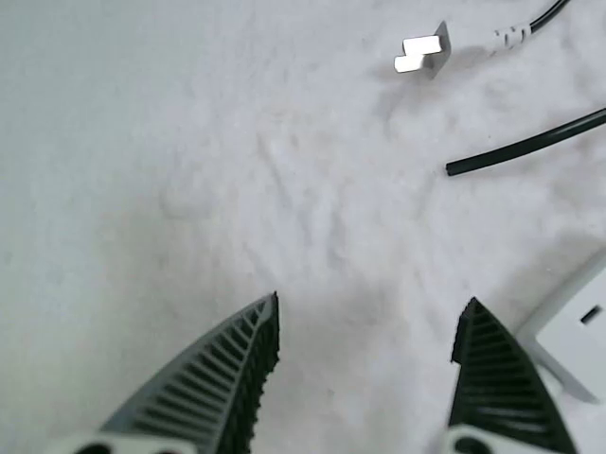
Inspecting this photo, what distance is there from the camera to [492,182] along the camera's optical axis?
14.9cm

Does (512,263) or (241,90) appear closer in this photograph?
(512,263)

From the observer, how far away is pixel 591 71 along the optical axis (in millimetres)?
148

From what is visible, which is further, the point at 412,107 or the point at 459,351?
the point at 412,107

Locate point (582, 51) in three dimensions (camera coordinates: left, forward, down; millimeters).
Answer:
(-101, 150, -59)

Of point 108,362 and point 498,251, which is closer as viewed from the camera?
point 498,251

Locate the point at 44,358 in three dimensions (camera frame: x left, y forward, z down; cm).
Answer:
(10.3, 17.9, 5.7)

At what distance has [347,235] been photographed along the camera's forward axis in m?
0.157

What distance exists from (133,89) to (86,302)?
0.316ft

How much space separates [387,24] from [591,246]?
109 millimetres

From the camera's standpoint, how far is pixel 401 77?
0.542 feet

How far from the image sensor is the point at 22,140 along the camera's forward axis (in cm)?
20.7

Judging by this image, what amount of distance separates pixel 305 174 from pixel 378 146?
29mm

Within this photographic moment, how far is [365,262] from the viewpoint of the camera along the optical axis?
154 mm

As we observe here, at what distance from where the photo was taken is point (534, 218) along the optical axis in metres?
0.143

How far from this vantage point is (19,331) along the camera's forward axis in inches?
7.28

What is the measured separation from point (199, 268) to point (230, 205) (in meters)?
0.028
